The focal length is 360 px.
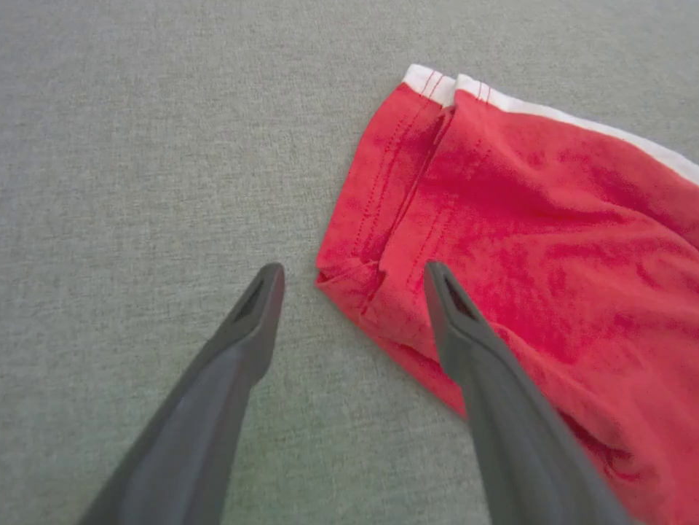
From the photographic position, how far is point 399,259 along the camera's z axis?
0.139 metres

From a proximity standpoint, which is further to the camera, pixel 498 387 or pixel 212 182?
pixel 212 182

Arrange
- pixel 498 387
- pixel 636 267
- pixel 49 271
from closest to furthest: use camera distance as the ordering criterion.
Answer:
pixel 498 387
pixel 49 271
pixel 636 267

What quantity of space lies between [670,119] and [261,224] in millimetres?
241

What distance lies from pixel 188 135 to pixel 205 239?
5.3 cm

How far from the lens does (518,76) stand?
0.197m

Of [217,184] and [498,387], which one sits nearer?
[498,387]

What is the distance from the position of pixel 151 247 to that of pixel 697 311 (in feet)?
0.724

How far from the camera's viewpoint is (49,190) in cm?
13.8

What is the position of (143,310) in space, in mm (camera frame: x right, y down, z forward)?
(-74, 17, 126)

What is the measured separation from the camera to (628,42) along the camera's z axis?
0.750 feet

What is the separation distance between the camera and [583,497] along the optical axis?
0.169 feet

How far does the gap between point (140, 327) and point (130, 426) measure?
0.033 meters

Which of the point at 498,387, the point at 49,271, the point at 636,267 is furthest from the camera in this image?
the point at 636,267

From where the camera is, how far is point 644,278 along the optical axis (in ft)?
0.481

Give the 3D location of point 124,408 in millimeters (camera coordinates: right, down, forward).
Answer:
(-75, 48, 115)

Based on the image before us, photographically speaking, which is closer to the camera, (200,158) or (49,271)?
(49,271)

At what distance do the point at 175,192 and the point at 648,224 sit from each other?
20.0cm

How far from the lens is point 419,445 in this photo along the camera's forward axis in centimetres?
12.4

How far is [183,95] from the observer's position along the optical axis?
0.164m

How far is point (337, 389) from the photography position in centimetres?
12.6

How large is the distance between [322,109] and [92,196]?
0.108 metres

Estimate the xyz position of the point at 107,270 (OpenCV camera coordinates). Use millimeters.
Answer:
(-91, 3, 129)
